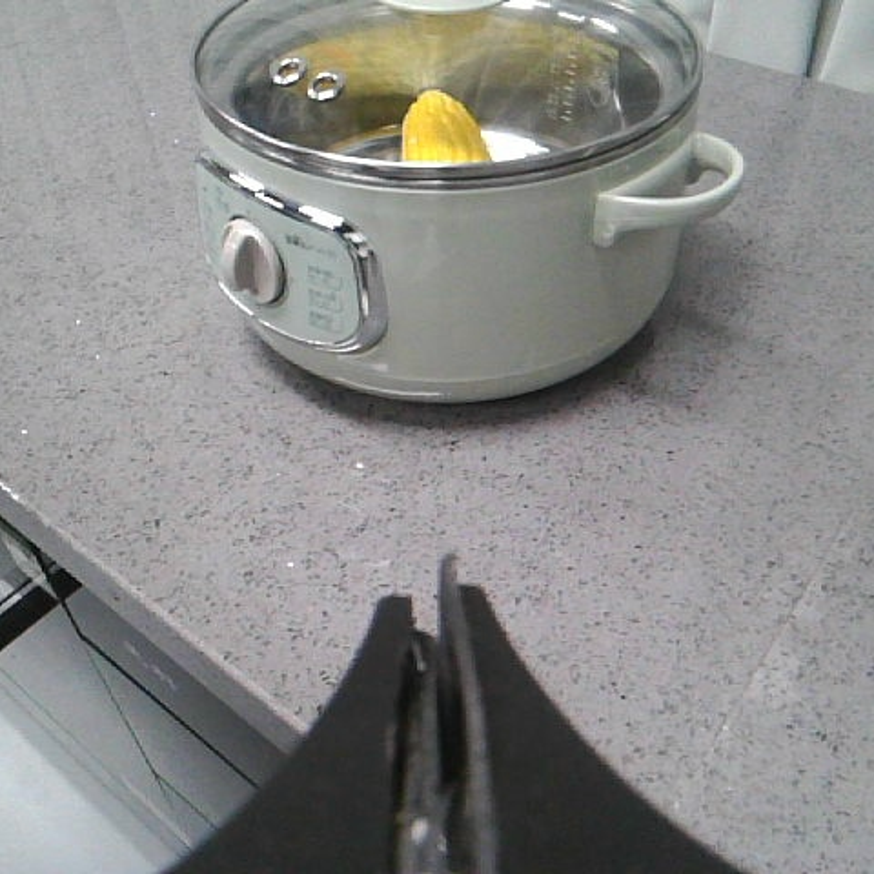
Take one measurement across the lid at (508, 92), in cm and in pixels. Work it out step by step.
Physical size ≈ 21.9 cm
Edge pixels: (197, 92), (694, 92)
Size in pixels = 694 - 197 = 497 px
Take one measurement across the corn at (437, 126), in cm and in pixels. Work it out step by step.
Physical size ≈ 4.2 cm
Edge pixels: (403, 126), (477, 126)
Size in pixels = 477 - 403 = 74 px
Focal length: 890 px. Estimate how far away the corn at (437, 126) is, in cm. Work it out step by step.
Distance from the camera = focal length · physical size / size in pixels = 890 · 4.2 / 74 = 50.5 cm
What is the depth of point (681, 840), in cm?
6.4
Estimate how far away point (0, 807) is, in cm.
116.9
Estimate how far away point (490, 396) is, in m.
0.43
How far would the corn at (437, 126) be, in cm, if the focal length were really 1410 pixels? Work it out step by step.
Distance from the camera = focal length · physical size / size in pixels = 1410 · 4.2 / 74 = 80.0 cm
